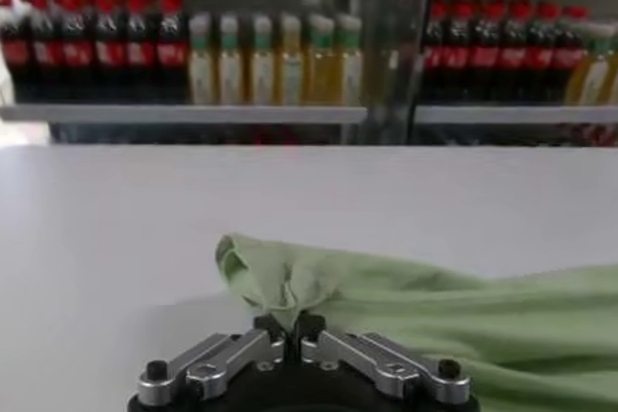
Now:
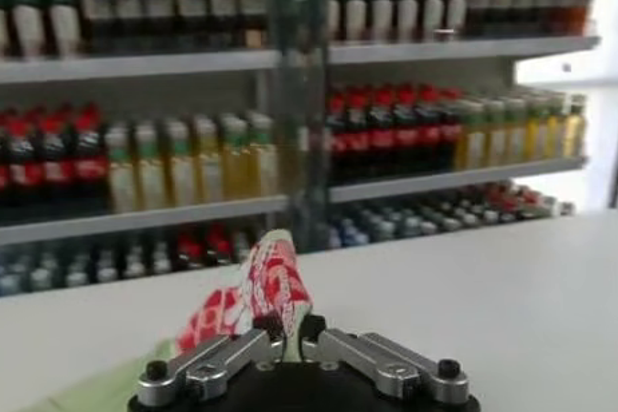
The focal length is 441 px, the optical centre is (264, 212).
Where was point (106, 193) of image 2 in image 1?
[184, 82]
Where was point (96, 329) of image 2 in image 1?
[162, 181]
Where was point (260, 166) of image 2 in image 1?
[344, 72]
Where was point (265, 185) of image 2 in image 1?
[347, 93]
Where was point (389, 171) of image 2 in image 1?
[485, 96]
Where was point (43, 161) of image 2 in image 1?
[127, 42]
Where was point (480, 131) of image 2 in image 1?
[605, 61]
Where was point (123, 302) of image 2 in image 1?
[190, 164]
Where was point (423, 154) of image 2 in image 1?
[528, 80]
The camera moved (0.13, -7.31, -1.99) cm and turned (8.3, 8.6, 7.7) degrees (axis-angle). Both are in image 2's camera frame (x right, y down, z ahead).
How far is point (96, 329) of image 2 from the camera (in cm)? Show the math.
In image 1: (162, 181)
Lens distortion: small
With the camera's turn undone = (162, 181) rotated by (-8.3, -8.6, -7.7) degrees = (90, 264)
Parallax in y = 264 - 329 = -65 px
Pixels from centre = 264 - 212 = 52 px
Depth = (focal length * move down - pixels from centre * move ahead) / parallax = (441 * (-7.31) - 52 * (-1.99)) / (-65) = (-3223.71 - (-103.48)) / (-65) = -3120.23 / (-65) = 48.0 cm
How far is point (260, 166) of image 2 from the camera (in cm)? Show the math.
In image 1: (344, 72)
Lens distortion: small
With the camera's turn undone = (344, 72) rotated by (-8.3, -8.6, -7.7) degrees = (261, 136)
Parallax in y = 136 - 166 = -30 px
Pixels from centre = 136 - 212 = -76 px
Depth = (focal length * move down - pixels from centre * move ahead) / parallax = (441 * (-7.31) - (-76) * (-1.99)) / (-30) = (-3223.71 - 151.24) / (-30) = -3374.95 / (-30) = 112.5 cm
